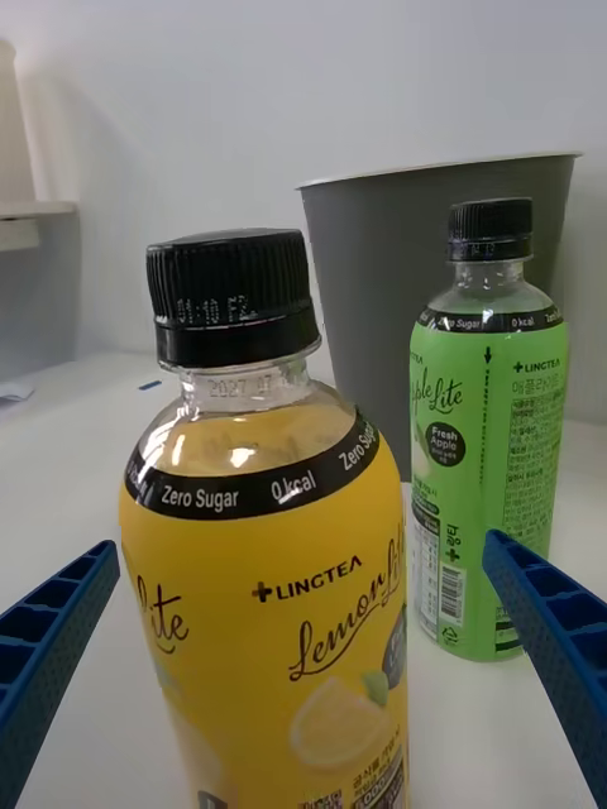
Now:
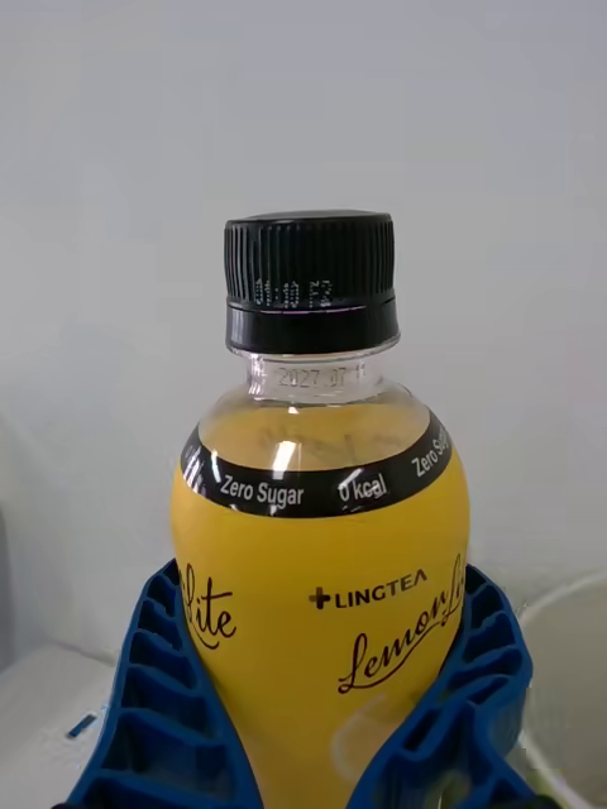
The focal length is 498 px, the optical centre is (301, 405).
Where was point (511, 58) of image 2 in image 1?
out of view
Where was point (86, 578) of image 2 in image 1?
hidden
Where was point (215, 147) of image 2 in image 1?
out of view
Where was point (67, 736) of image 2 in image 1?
[138, 388]
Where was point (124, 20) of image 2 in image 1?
out of view
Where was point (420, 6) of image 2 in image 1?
out of view
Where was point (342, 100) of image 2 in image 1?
out of view
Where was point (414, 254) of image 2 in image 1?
out of view
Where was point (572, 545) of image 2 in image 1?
out of view
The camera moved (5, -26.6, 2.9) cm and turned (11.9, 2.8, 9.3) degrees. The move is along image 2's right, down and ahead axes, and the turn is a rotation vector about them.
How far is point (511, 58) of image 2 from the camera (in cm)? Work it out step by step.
Match in image 1: out of view, so can't triangulate
Estimated depth: about 31.2 cm
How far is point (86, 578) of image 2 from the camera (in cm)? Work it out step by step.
Match in image 1: hidden, so can't triangulate
Estimated depth: about 73.2 cm
